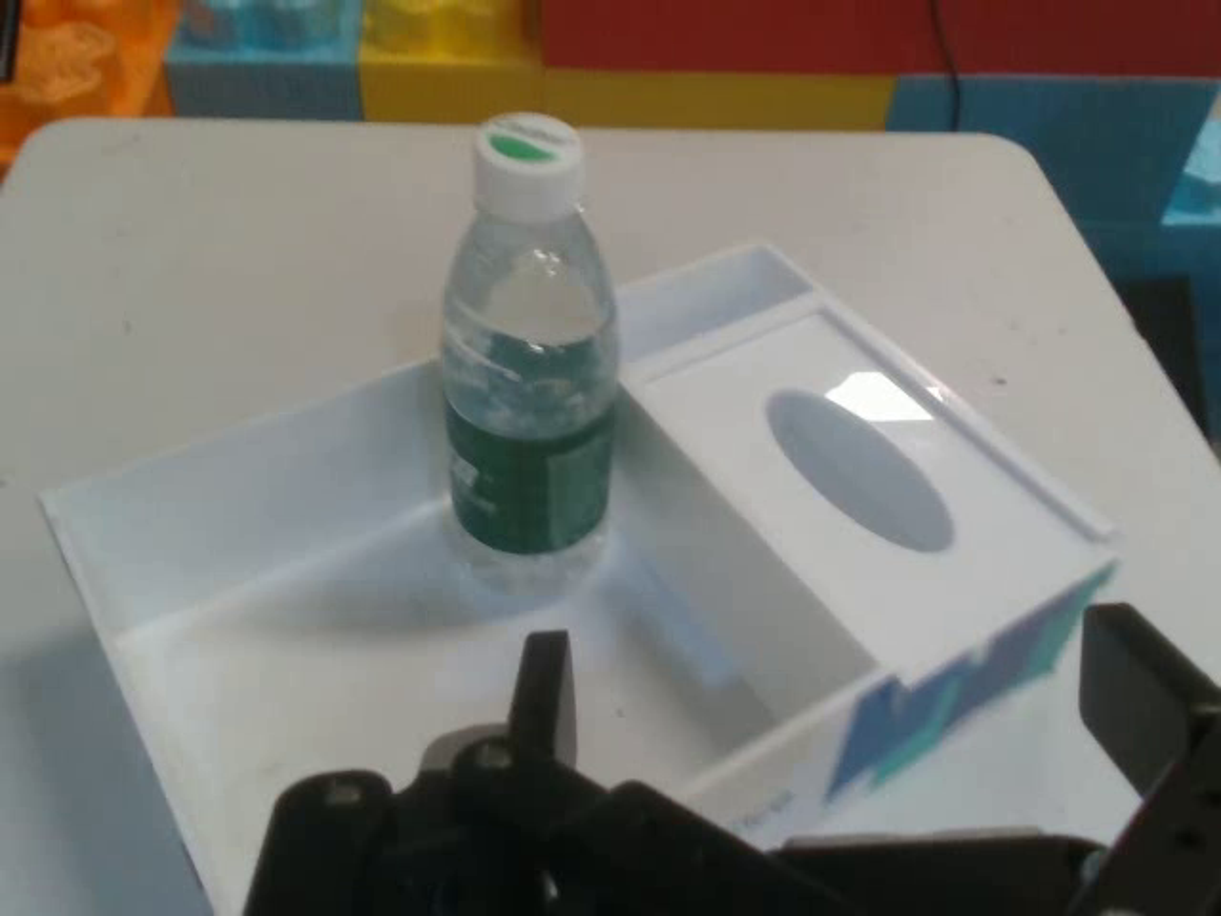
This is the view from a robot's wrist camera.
Q: Which object, the white cap at (527, 153) or the bottle, has the smaller real-world dimensions?
A: white cap
Q: In the frame, is the box at (773, 653) to the right or to the left of the white cap at (527, 153)?
A: right
Q: Getting the box at (773, 653) to the bottle means moving it which way on screen, right or left?
A: left
Q: For the white cap at (527, 153) to reach the box at (773, 653), which vertical direction in the image does it need to move?
A: down
